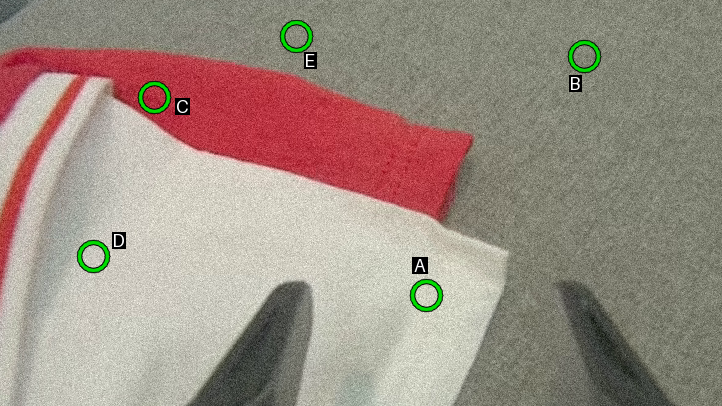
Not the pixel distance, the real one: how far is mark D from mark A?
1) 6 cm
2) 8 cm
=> 2
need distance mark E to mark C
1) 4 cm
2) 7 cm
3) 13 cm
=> 2
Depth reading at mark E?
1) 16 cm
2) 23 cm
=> 2
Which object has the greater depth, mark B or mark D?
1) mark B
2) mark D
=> 1
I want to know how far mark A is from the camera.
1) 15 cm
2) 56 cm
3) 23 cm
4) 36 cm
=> 1
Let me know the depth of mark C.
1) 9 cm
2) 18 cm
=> 2
